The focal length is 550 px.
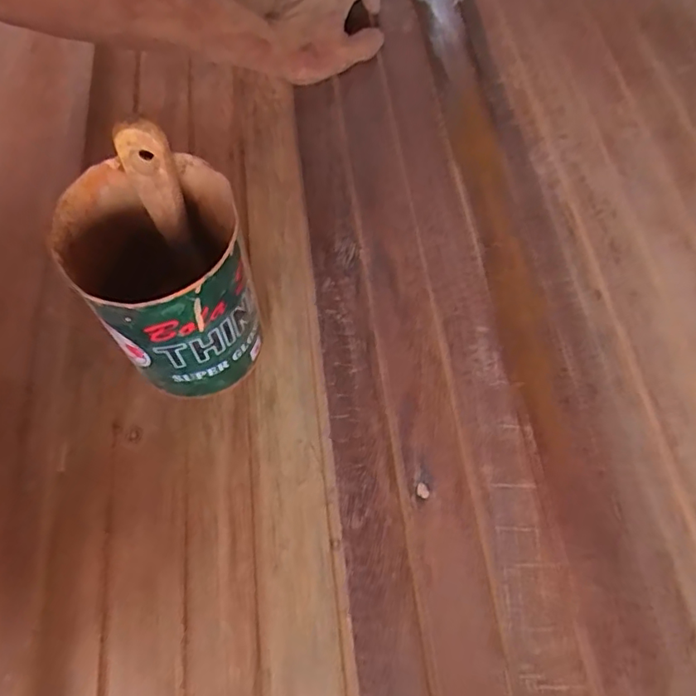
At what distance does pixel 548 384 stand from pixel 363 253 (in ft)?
0.59

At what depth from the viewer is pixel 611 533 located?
1.221ft

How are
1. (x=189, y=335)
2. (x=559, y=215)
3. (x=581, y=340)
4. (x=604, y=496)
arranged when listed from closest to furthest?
(x=189, y=335), (x=604, y=496), (x=581, y=340), (x=559, y=215)

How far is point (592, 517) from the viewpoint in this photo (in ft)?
1.24

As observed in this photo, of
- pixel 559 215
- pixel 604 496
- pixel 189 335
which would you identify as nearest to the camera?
pixel 189 335

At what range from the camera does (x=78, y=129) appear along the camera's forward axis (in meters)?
0.50

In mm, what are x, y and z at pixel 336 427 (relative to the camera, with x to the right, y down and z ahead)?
(-8, 57, 396)

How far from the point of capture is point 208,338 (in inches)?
12.99

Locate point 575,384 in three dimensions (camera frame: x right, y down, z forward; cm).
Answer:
(17.2, 2.8, 41.5)

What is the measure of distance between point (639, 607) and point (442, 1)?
2.004 ft

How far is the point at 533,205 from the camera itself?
1.575 feet

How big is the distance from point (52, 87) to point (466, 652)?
591mm

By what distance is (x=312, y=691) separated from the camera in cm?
32.6

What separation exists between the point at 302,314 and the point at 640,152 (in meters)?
0.36

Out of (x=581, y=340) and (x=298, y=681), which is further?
(x=581, y=340)

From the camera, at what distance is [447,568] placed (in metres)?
0.36

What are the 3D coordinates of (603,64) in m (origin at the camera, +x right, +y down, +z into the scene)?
(0.264, -0.293, 0.565)

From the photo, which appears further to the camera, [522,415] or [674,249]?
[674,249]

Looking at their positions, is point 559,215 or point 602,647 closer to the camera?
point 602,647

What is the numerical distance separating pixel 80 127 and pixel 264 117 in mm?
166

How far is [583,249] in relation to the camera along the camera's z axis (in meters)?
0.46

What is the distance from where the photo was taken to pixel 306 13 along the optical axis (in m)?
0.49

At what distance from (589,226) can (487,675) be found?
36.0 cm
